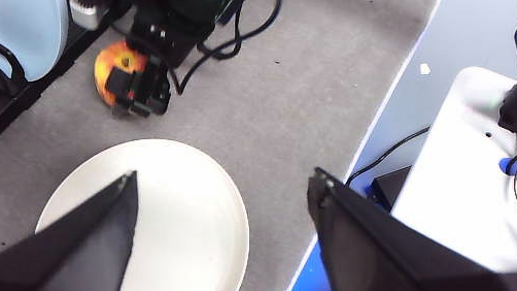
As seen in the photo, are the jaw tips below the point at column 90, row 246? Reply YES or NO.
NO.

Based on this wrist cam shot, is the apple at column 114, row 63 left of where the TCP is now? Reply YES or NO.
YES.

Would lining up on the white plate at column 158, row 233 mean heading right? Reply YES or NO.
NO.

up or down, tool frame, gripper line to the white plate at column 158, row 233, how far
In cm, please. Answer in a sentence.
From the hand camera's perspective, the white plate at column 158, row 233 is offset from the gripper centerline by 22.0 cm down.

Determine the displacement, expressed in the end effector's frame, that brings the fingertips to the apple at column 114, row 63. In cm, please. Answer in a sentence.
It's 11.7 cm left, 7.4 cm down and 36.5 cm forward in the gripper's frame.

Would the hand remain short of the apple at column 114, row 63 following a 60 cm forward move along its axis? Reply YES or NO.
NO.

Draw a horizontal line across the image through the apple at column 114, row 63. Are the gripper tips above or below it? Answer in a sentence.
In the image, the gripper tips are below the apple at column 114, row 63.

